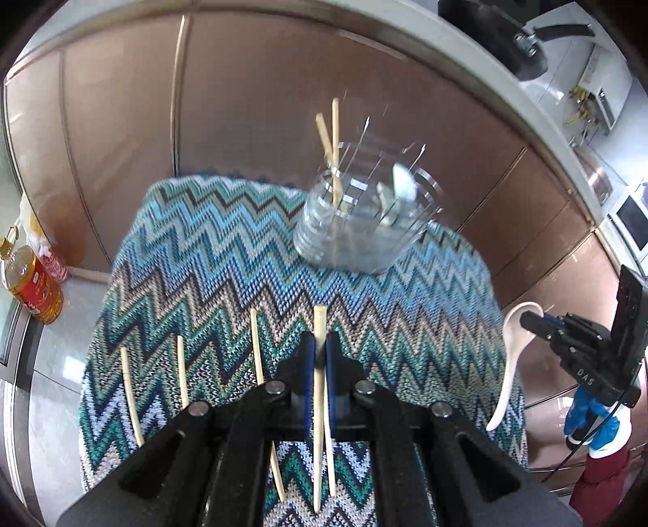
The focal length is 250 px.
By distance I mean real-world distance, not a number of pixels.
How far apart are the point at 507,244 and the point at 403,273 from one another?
417 mm

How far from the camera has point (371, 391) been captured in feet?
0.249

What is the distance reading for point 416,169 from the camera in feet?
1.189

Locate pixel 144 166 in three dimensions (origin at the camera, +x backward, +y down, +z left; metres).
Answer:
(-0.313, -0.180, 0.297)

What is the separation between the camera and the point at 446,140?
1.024ft

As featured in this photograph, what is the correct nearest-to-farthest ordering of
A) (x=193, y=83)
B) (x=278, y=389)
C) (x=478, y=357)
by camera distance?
(x=278, y=389) < (x=193, y=83) < (x=478, y=357)

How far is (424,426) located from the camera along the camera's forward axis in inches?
2.46

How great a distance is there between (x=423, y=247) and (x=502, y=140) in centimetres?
24.9

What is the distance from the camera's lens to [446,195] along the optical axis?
406mm

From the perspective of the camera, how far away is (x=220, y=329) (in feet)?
0.738

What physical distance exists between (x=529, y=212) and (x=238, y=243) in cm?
62.3

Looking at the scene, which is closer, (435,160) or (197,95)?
(197,95)

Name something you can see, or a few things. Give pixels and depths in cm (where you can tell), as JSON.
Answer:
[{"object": "zigzag cloth", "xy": [227, 276], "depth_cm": 25.9}, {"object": "pale wooden chopstick", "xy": [319, 320], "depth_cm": 12.2}, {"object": "oil bottle", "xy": [35, 284]}]

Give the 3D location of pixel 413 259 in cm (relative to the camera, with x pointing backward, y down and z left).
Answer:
(-36.8, -2.1, -14.4)

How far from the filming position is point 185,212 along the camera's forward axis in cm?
28.8

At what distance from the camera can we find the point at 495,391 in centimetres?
27.6

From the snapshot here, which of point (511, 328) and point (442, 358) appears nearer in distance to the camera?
point (511, 328)

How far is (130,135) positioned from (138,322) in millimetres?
299
